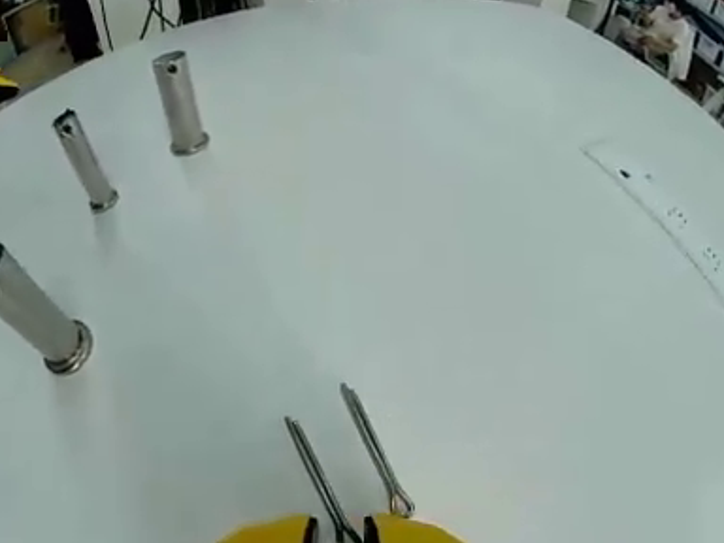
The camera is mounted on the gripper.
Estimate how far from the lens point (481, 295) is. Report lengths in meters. That's 0.174 meters.
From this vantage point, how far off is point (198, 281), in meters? Close to 0.166 meters.
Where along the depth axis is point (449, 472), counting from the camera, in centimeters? Maybe 12.5 centimeters.
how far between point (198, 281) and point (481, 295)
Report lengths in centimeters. It's about 12.5 centimeters.
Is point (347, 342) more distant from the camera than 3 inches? Yes
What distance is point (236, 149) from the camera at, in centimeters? Estimated at 22.9 centimeters.
